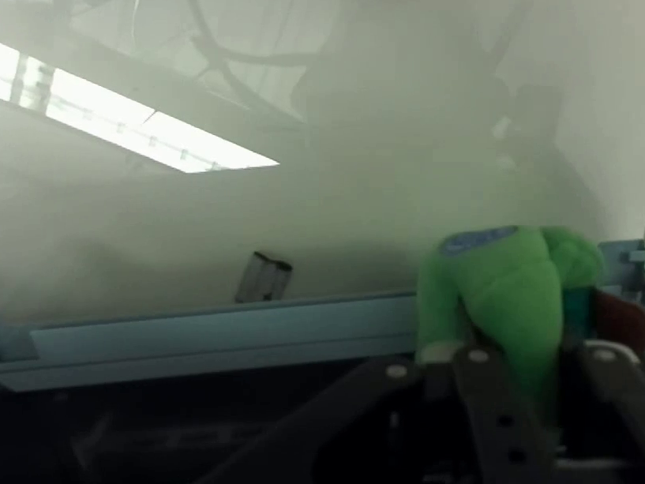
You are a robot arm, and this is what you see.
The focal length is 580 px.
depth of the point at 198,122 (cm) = 22.3
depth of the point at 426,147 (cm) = 21.9
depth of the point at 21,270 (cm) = 25.9
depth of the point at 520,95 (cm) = 20.8
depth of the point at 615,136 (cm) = 21.2
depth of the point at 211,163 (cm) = 22.9
